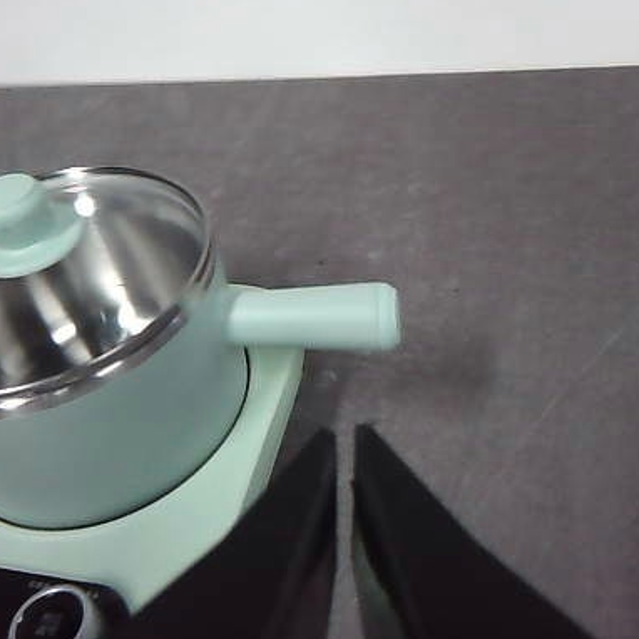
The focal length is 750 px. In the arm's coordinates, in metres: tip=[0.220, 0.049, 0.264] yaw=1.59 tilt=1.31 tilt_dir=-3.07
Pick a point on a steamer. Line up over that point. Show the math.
Steamer: pixel (96, 408)
Where the gripper would land: below the picture
Offset right in the picture ≈ -0.121 m
Offset up in the picture ≈ 0.129 m
Picture right, in the arm's axes = (cos(yaw), sin(yaw)) = (cos(1.59), sin(1.59)) = (-0.019, 1.000)
Picture up, in the arm's axes = (-sin(yaw), cos(yaw)) = (-1.000, -0.019)
Move = offset right * picture right + offset up * picture up = -0.121 * (-0.019, 1.000) + 0.129 * (-1.000, -0.019) = (-0.127, -0.123) m
Goal = tip + move = (0.220, 0.049) + (-0.127, -0.123) = (0.093, -0.074) m
Length of the move = sqrt((-0.127)^2 + (-0.123)^2) = 0.177 m
Already lined up (within 0.02 m)? 0.177 >= 0.02, so no
